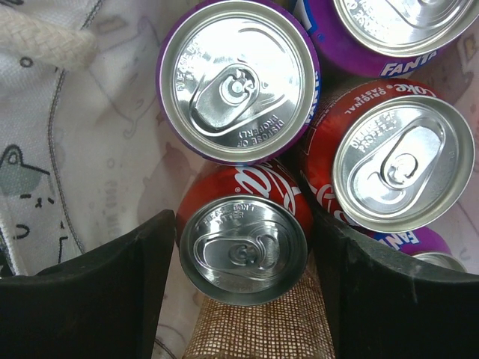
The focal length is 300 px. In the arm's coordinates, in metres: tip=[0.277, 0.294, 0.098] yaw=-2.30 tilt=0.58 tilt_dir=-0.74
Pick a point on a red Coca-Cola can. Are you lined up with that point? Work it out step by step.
Red Coca-Cola can: pixel (245, 217)
Where the gripper would land: (242, 214)
Error right in the image ≈ 0.001 m
Error up in the image ≈ 0.012 m
Image right, in the arm's axes = (cos(yaw), sin(yaw)) = (cos(-2.30), sin(-2.30)) = (-0.666, -0.746)
Image up, in the arm's axes = (-sin(yaw), cos(yaw)) = (0.746, -0.666)
Move = error right × image right + error up × image up = 0.001 × (-0.666, -0.746) + 0.012 × (0.746, -0.666) = (0.008, -0.009) m
Goal = tip + move = (0.277, 0.294) + (0.008, -0.009) = (0.285, 0.285) m
Distance to move = √(0.008² + (-0.009)²) = 0.012 m
Lined up (within 0.02 m)? 0.012 < 0.02, so yes
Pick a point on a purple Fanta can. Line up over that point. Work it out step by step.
Purple Fanta can: pixel (370, 37)
Where the gripper would land: (242, 214)
Error right in the image ≈ 0.043 m
Error up in the image ≈ 0.078 m
Image right, in the arm's axes = (cos(yaw), sin(yaw)) = (cos(-2.30), sin(-2.30)) = (-0.666, -0.746)
Image up, in the arm's axes = (-sin(yaw), cos(yaw)) = (0.746, -0.666)
Move = error right × image right + error up × image up = 0.043 × (-0.666, -0.746) + 0.078 × (0.746, -0.666) = (0.030, -0.084) m
Goal = tip + move = (0.277, 0.294) + (0.030, -0.084) = (0.307, 0.210) m
Distance to move = √(0.030² + (-0.084)²) = 0.089 m
Lined up before the move (within 0.02 m)? 0.089 ≥ 0.02, so no
